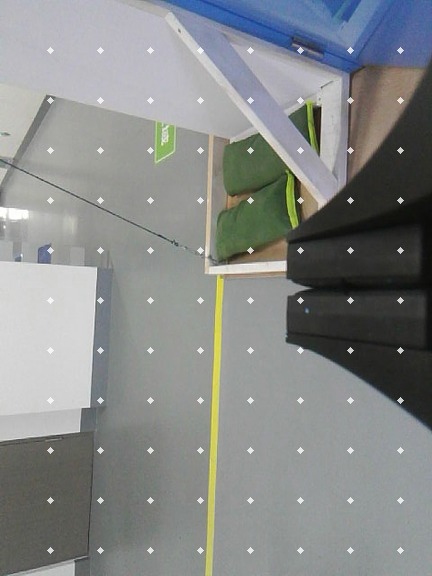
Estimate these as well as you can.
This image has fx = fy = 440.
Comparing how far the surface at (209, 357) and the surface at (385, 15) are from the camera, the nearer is the surface at (385, 15).
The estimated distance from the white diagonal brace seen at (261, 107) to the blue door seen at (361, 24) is 34 cm.
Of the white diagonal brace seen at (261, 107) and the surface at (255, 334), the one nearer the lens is the white diagonal brace seen at (261, 107).
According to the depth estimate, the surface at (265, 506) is 157 cm from the camera.
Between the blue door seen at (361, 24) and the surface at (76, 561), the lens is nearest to the blue door seen at (361, 24).
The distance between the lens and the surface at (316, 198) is 125 cm.
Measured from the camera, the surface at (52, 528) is 324 cm away.
